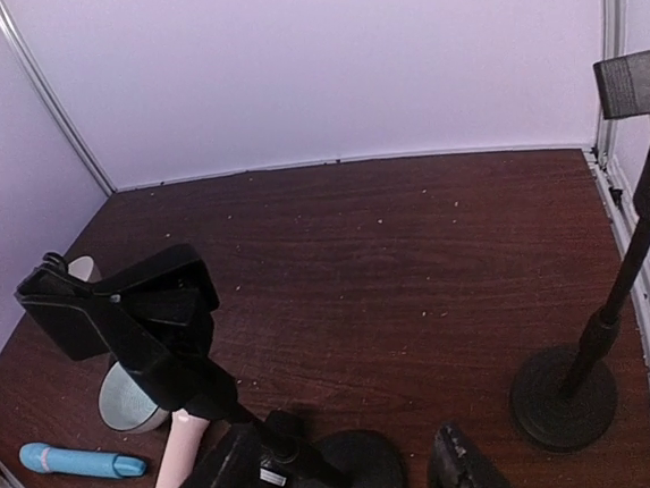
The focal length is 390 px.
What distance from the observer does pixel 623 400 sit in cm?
27.1

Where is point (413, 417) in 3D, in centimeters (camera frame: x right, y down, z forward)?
(8.5, 16.9, 34.2)

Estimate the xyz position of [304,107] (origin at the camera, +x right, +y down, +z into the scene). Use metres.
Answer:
(-0.038, -0.246, 0.665)

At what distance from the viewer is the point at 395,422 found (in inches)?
13.55

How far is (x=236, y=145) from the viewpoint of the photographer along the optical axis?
77.0cm

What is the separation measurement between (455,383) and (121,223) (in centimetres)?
77.7

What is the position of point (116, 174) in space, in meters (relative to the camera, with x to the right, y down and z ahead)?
(-0.577, -0.189, 0.945)

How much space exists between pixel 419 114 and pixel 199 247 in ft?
1.447

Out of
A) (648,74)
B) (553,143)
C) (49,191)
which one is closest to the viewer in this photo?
(648,74)

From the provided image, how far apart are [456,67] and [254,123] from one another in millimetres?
392

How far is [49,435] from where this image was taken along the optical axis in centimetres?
43.9

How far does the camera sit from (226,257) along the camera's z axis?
1.970 feet

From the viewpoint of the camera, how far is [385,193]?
0.590 m

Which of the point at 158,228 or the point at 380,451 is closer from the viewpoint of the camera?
the point at 380,451

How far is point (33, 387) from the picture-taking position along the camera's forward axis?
51.9 centimetres

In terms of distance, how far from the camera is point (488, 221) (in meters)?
0.485

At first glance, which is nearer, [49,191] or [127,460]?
[127,460]

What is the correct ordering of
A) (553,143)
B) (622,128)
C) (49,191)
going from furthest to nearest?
(49,191), (553,143), (622,128)

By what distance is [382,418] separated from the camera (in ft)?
1.154

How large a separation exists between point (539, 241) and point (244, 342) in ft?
1.298

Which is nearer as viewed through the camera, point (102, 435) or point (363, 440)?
point (363, 440)

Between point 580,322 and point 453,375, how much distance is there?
0.500 feet

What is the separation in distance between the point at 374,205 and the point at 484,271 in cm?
20.7
